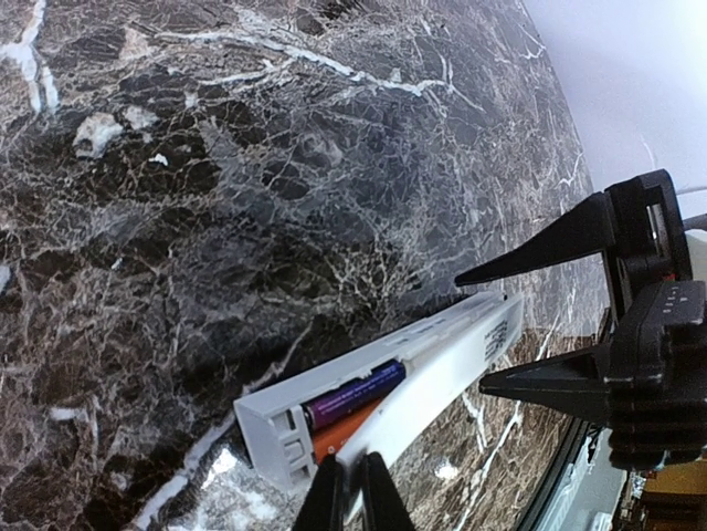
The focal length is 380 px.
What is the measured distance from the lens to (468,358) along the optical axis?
0.462ft

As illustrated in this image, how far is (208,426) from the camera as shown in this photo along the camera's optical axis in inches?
4.24

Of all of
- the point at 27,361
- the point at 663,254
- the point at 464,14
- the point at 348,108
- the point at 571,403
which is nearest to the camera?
the point at 27,361

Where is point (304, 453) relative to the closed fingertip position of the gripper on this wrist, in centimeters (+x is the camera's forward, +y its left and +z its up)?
(1.1, 1.4, -0.1)

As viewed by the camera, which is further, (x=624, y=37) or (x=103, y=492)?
(x=624, y=37)

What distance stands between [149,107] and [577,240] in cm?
15.8

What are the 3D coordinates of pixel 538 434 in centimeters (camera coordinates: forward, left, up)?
(26.8, -16.3, -14.0)

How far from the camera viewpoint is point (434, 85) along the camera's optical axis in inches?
8.46

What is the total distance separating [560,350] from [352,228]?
0.887ft

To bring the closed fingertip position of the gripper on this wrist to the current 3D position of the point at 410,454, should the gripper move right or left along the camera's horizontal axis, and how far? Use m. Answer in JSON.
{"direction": "right", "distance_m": 0.029}

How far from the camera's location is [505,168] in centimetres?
26.6

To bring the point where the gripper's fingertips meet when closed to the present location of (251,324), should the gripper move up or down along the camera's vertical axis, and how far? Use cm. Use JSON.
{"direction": "up", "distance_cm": 3.5}

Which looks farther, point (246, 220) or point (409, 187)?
point (409, 187)

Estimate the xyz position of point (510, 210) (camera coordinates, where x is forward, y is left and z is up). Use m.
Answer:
(0.262, -0.124, 0.042)

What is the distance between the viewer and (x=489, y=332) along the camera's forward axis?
0.502 ft

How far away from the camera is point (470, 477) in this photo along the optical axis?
19.7cm

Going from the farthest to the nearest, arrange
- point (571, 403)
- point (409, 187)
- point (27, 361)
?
point (409, 187), point (571, 403), point (27, 361)

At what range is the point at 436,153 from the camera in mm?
205

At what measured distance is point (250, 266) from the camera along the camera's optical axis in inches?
4.91

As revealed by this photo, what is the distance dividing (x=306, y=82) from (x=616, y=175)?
58.3cm

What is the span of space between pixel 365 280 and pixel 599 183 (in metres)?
0.566

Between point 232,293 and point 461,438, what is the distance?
6.07 inches

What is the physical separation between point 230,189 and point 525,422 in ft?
0.858

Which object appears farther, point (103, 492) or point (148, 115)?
point (148, 115)

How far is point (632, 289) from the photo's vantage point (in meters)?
0.111

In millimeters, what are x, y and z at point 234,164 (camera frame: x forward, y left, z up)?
(124, 38, 35)

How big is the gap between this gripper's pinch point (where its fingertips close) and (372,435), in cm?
1.1
